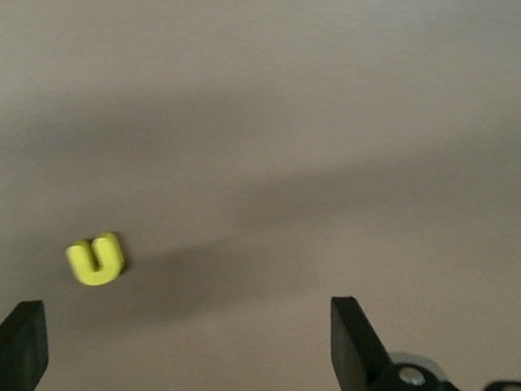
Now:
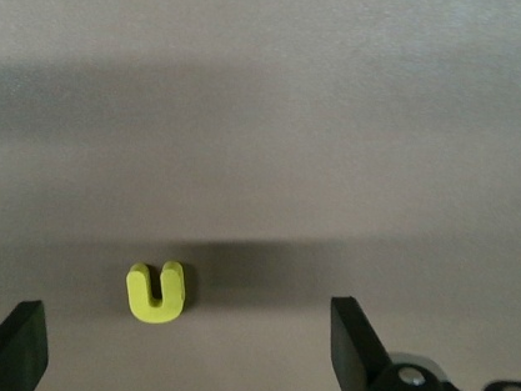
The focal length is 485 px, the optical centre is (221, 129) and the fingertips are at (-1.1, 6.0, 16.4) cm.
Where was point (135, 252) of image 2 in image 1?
[75, 232]
